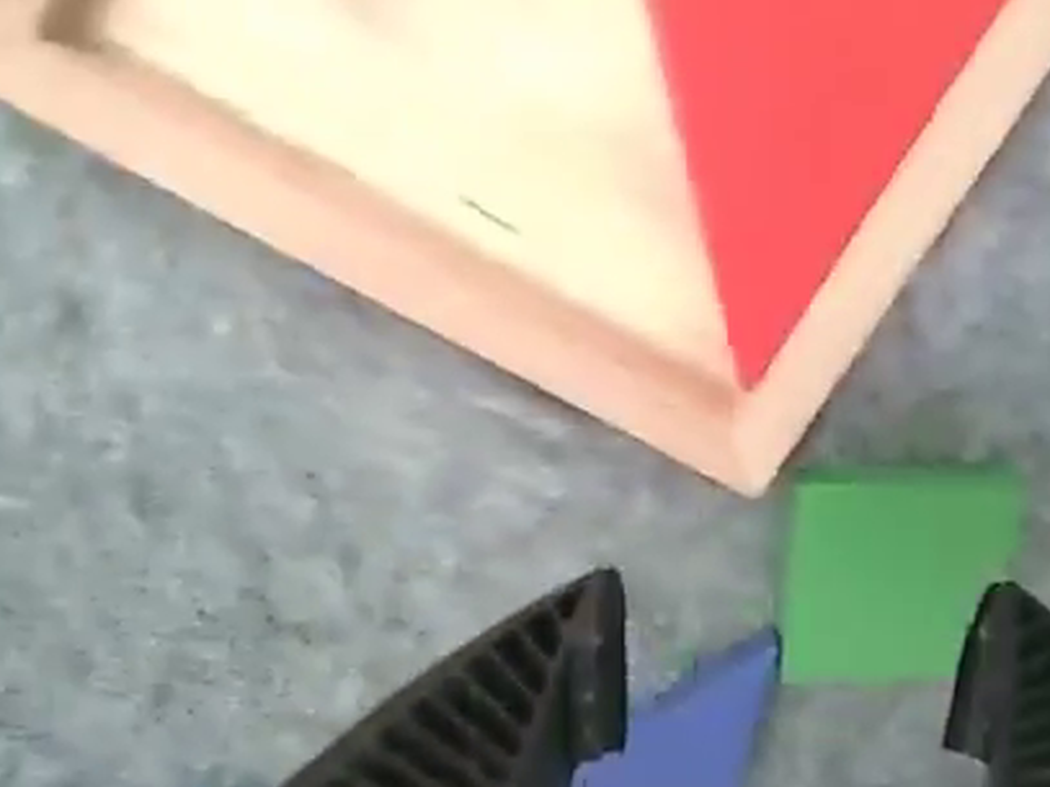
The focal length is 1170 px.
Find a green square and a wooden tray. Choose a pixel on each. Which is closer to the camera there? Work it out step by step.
Green square: pixel (899, 568), depth ≈ 18.1 cm
Wooden tray: pixel (354, 256), depth ≈ 15.9 cm
Compare the depths: 15.9 < 18.1
Closer: wooden tray
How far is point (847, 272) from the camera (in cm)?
16.2
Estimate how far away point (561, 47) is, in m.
0.156
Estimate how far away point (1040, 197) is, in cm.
16.7
